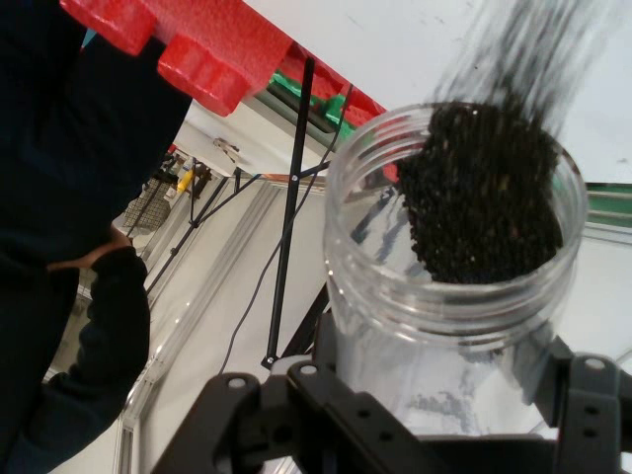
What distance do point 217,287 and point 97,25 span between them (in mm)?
2083

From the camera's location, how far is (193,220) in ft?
11.322

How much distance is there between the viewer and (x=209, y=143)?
7.279ft

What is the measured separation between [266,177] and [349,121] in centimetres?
179.3

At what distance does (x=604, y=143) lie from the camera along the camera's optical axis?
0.540 m

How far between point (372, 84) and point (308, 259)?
1.256m

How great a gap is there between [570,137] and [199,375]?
6.832ft

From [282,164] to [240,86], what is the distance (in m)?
0.946

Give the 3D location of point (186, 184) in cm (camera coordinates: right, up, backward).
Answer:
(-83.1, 34.9, -383.3)

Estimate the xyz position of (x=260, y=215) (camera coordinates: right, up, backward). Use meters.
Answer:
(-0.264, 0.108, -2.827)

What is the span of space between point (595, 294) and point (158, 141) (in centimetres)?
70.5

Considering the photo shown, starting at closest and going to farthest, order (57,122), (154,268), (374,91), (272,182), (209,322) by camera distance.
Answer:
(374,91), (57,122), (209,322), (272,182), (154,268)

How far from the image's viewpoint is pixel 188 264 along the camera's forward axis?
11.229ft

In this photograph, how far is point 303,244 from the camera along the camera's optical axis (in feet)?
6.778

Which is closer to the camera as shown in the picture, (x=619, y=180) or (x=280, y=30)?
(x=619, y=180)

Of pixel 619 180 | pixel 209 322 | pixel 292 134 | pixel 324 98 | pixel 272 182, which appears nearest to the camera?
pixel 619 180

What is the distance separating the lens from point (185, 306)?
2.994 meters

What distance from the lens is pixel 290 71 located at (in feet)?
3.463

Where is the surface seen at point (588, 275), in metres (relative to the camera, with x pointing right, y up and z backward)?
(0.389, -0.052, -0.861)

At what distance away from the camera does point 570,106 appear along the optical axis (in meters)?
0.513

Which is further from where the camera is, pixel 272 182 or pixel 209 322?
pixel 272 182

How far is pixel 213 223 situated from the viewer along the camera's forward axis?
340.6 centimetres

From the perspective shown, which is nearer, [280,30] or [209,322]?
[280,30]
